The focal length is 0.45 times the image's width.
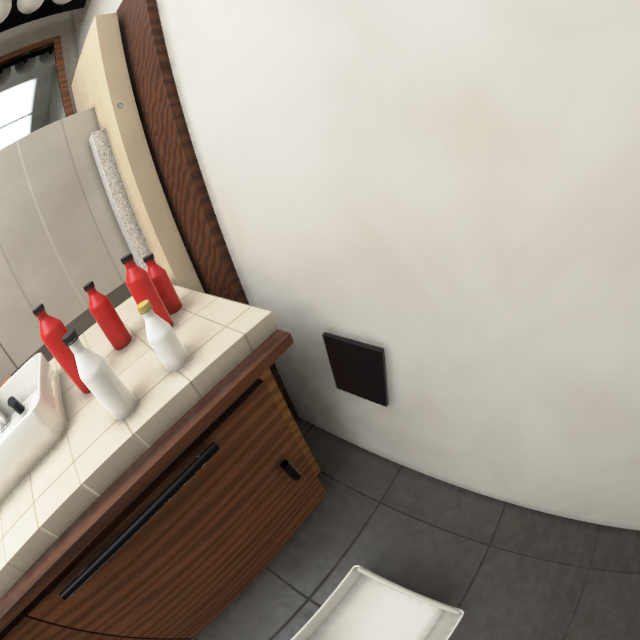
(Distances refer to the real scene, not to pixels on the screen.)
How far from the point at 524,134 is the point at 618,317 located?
0.360 metres

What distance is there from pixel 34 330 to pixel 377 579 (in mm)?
1411

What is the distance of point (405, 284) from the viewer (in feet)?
1.936

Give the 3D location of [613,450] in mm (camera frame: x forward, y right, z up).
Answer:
(409, 788, -350)

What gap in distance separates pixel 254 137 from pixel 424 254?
479mm

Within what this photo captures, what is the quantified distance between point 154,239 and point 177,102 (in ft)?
1.636

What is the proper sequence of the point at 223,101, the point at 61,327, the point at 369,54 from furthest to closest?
the point at 223,101 → the point at 61,327 → the point at 369,54

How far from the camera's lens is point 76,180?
715mm

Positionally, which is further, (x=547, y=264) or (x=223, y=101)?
(x=223, y=101)

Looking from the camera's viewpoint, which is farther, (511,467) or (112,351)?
(511,467)

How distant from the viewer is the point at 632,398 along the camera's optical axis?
33.4 cm

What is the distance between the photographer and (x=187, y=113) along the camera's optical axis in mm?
634

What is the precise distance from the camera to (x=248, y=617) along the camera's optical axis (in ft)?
2.092

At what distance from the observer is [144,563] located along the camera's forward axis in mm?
391

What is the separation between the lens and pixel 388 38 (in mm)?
291

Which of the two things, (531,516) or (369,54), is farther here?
(531,516)

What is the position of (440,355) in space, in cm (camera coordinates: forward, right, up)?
(64.2, 29.1, -8.6)

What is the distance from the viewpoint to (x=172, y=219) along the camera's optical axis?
908mm

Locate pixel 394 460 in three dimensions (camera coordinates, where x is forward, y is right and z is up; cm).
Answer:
(112.3, 32.9, -62.0)

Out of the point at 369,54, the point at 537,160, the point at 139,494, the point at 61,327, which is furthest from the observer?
the point at 61,327

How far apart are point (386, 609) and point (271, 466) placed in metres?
0.724

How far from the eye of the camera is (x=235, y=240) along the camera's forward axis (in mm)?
864

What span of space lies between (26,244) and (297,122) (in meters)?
1.043
